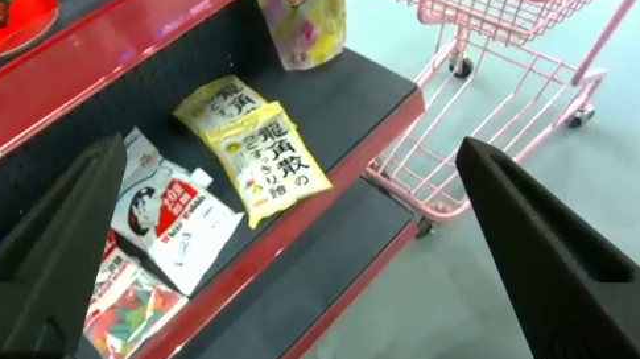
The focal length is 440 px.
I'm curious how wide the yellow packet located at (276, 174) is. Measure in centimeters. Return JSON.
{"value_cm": 12.7}
